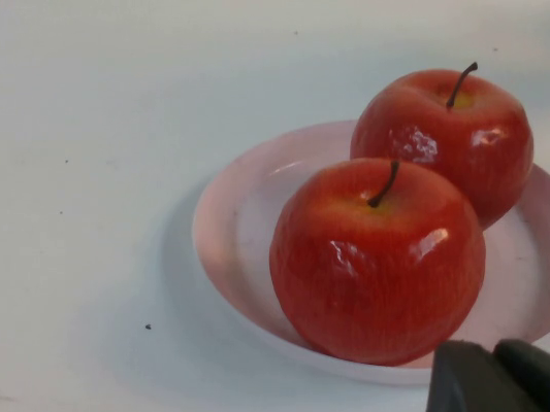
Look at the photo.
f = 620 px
Prompt: Let me know whether the apple at (x=378, y=246) exceeds 7in in width. Return a boolean.
Response: false

Prompt: Estimate depth: the apple at (x=378, y=246). Answer in a sentence.
Response: By my estimate, the apple at (x=378, y=246) is 8.4in from the camera.

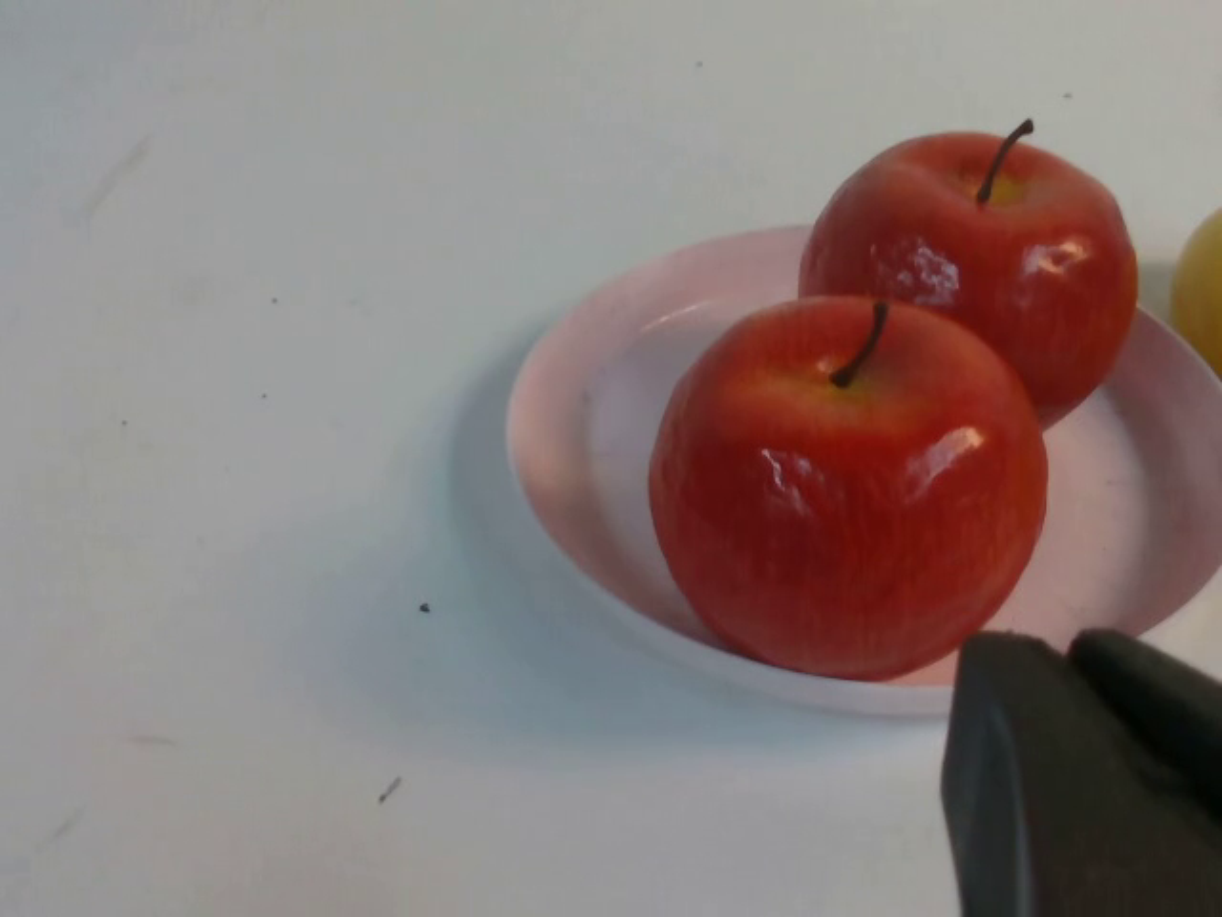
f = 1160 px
Prompt: Estimate depth: the pale pink plate at (x=1127, y=558). Answer in a sentence.
Response: By my estimate, the pale pink plate at (x=1127, y=558) is 11.3in from the camera.

